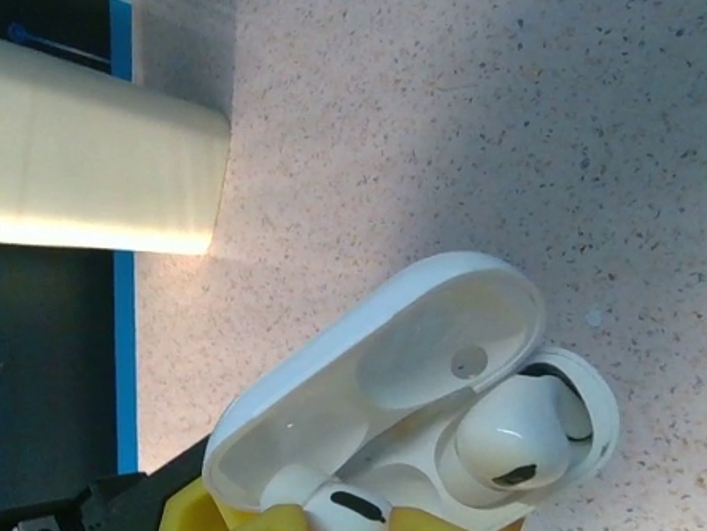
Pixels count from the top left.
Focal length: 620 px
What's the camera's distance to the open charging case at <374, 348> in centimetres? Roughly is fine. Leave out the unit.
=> 9
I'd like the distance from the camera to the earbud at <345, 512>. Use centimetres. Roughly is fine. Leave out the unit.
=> 9
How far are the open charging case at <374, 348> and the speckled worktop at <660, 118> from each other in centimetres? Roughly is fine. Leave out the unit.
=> 23
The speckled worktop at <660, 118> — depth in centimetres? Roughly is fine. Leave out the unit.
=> 27
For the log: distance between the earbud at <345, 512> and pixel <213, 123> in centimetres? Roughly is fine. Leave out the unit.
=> 45
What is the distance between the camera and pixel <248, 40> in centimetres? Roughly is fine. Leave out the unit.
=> 50
